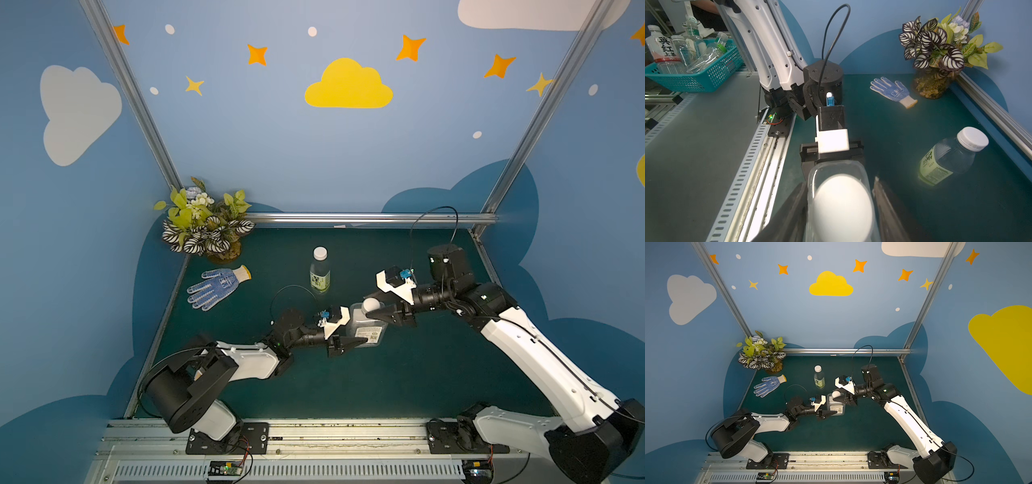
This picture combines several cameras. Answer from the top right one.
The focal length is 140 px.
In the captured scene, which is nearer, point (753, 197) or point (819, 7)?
point (753, 197)

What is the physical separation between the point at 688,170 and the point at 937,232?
2.273 feet

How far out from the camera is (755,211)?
34.2 centimetres

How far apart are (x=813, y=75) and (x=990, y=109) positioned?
25.89 inches

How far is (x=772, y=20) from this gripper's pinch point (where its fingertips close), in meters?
0.311

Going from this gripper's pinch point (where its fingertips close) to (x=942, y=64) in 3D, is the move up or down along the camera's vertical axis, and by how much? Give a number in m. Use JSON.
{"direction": "up", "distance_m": 0.197}

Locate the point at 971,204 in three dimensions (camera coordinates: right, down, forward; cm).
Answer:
(34.8, 22.2, 35.4)

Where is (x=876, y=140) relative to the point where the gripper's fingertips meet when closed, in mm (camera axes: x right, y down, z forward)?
(130, 36, 387)

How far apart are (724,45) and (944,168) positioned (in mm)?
1042

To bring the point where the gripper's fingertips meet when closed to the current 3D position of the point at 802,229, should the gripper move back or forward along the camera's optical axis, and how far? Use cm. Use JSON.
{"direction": "back", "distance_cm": 2.0}

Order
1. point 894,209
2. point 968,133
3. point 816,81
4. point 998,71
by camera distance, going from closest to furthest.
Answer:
point 894,209, point 816,81, point 968,133, point 998,71

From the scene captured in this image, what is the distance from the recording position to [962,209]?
34.6 centimetres

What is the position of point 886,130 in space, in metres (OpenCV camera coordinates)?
(0.180, 0.058, 0.510)

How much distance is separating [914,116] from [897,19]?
39.8 centimetres

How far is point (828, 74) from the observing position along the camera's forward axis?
0.245 m

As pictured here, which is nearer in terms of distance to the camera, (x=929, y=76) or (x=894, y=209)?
(x=894, y=209)

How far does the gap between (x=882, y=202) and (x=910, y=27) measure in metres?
0.632

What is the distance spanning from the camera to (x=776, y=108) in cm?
47.6

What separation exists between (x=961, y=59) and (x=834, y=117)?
465mm

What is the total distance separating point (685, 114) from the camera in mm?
546

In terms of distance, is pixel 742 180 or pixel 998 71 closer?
pixel 742 180

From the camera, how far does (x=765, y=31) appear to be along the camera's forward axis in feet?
0.870

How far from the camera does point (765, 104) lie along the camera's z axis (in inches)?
23.26

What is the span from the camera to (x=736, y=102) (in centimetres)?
59.8

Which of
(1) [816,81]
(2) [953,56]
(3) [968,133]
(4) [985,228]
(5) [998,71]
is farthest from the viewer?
(5) [998,71]

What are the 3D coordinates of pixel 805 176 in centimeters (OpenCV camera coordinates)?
(-4.8, 8.4, 19.3)

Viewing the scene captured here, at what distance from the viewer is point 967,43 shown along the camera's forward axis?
0.514 meters
